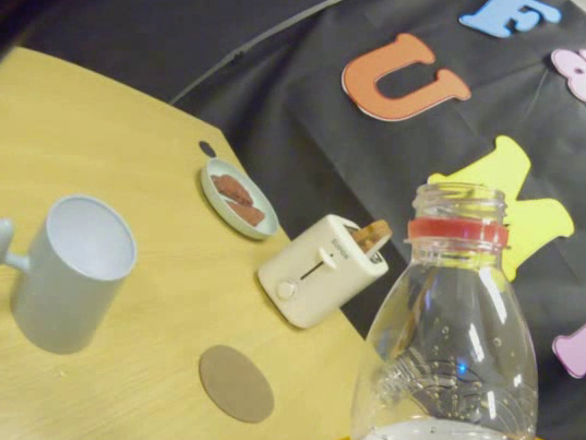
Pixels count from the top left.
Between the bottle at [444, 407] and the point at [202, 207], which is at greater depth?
point at [202, 207]
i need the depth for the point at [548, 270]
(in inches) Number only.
28.3
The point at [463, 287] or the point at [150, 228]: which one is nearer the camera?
point at [463, 287]
